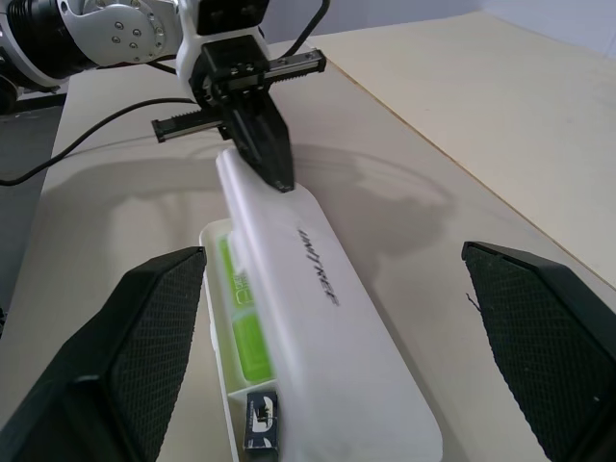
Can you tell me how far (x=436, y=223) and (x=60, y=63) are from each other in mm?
312

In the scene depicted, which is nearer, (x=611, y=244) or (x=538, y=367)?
(x=538, y=367)

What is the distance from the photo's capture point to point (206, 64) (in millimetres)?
225

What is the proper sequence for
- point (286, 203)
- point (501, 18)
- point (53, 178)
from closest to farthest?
point (286, 203)
point (53, 178)
point (501, 18)

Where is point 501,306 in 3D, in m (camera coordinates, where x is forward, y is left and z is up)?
(0.084, -0.044, -0.017)

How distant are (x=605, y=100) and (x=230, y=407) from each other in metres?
0.532

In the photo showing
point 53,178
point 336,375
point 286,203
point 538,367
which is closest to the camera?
point 538,367

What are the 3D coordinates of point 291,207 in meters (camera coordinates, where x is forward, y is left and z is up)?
(0.232, 0.007, 0.015)

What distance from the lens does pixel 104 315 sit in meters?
0.065

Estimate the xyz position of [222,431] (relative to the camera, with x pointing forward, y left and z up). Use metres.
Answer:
(0.196, 0.042, -0.104)

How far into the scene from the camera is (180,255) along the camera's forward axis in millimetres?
90

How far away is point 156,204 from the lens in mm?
318

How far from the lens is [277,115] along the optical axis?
0.783 ft

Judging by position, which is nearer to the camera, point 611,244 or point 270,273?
point 270,273

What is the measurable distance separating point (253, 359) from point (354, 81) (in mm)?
418

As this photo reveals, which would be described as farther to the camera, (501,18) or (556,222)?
(501,18)

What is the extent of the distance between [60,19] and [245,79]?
0.147 meters

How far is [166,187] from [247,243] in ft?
0.530

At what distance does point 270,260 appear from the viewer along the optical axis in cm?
19.9

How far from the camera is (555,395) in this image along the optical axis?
6.7 cm

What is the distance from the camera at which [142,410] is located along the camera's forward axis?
0.065 m

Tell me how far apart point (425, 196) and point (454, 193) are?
2.6cm

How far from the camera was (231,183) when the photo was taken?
9.11 inches
